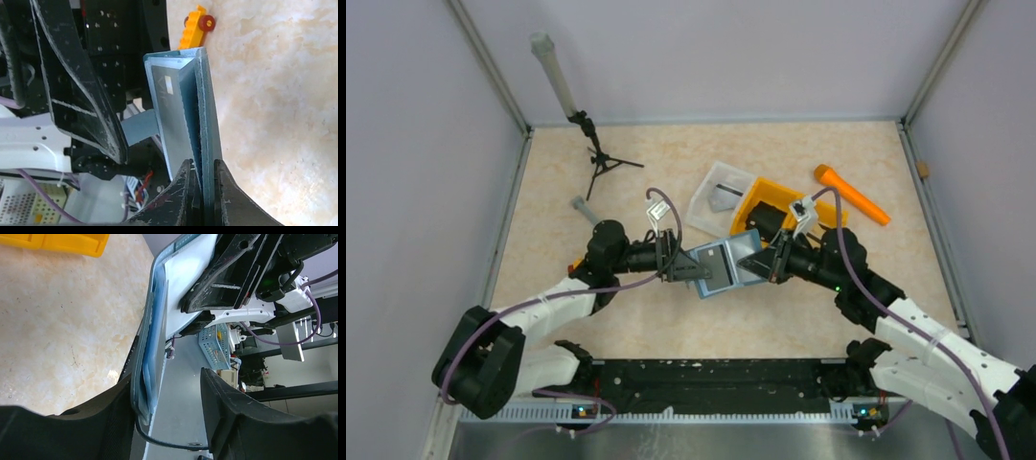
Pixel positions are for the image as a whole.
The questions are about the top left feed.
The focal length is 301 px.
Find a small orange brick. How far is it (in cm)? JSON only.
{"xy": [196, 24], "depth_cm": 50.3}
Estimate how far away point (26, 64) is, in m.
0.285
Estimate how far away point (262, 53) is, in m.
0.411
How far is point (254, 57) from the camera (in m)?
0.421
